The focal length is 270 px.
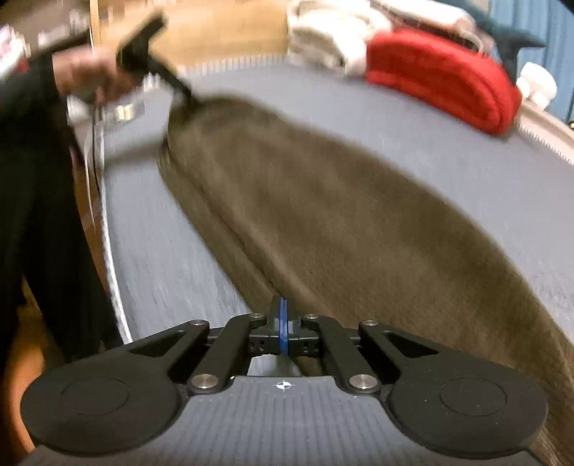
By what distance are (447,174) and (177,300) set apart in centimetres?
50.8

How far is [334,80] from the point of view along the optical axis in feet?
3.128

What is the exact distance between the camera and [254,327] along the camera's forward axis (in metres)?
0.100

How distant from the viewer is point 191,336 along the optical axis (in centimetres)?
8.1

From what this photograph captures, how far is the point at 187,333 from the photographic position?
0.272 ft

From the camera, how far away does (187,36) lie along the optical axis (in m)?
0.927

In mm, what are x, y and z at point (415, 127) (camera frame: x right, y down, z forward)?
(346, -305, 616)

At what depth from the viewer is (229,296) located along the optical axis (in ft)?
0.823

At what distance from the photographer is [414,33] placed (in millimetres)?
707

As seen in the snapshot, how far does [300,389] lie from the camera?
0.182 feet

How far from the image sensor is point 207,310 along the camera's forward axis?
239mm

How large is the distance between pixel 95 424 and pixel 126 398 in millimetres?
11

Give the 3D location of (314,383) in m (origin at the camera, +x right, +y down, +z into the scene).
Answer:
(0.007, 0.034, 0.058)

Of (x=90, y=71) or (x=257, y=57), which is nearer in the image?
(x=90, y=71)

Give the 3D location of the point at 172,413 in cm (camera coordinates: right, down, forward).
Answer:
(-2.4, 3.6, 4.4)

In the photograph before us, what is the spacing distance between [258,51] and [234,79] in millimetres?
445

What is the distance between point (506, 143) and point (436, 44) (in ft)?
1.380

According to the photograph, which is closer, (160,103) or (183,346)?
(183,346)

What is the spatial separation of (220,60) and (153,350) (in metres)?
1.433

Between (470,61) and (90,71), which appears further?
(470,61)

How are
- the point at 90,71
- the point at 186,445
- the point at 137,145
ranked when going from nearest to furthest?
the point at 186,445 → the point at 90,71 → the point at 137,145

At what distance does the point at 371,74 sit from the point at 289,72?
367mm

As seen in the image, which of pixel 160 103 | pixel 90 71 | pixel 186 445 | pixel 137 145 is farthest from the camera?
pixel 160 103
